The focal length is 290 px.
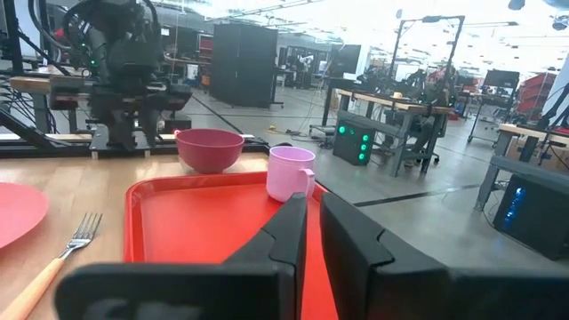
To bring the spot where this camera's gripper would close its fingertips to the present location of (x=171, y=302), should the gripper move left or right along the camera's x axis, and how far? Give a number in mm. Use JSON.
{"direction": "left", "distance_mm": 24}

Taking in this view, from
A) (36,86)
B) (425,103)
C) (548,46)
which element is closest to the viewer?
(36,86)

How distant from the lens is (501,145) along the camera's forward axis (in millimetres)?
2792

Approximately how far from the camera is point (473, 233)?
8.005 feet

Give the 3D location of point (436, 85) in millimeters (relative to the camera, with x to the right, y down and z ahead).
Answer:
(1972, -941, 3667)

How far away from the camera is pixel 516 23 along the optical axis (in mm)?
5012

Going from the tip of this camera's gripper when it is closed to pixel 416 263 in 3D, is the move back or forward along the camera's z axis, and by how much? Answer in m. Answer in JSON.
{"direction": "back", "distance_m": 0.050}

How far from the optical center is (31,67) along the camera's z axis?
1.98 m

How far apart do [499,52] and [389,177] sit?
3918mm

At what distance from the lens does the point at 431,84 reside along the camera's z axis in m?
3.68

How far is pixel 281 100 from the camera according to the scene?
6095mm

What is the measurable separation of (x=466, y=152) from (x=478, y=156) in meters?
0.20

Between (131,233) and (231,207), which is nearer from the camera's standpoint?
(131,233)

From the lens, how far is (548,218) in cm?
229.8

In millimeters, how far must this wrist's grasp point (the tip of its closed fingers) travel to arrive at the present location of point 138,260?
307

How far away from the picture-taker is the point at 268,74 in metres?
5.79

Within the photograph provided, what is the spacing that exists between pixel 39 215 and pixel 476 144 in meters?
6.78

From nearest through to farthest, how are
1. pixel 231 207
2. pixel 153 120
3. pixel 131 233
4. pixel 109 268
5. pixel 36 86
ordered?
pixel 109 268
pixel 131 233
pixel 153 120
pixel 231 207
pixel 36 86

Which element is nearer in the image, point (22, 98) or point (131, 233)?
point (131, 233)

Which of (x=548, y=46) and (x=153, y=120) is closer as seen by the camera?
(x=153, y=120)

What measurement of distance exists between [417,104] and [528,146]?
3.751ft

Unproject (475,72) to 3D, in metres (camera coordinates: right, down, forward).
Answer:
(3.695, -1.669, 5.477)

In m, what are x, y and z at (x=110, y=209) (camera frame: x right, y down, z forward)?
(-0.275, 0.080, 0.450)

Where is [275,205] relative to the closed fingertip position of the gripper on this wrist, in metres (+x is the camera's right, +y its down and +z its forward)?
(-0.027, 0.069, 0.425)

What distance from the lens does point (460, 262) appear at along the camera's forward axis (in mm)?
1997

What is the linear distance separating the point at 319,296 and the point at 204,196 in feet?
0.95

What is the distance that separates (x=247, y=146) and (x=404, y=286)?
79.1 cm
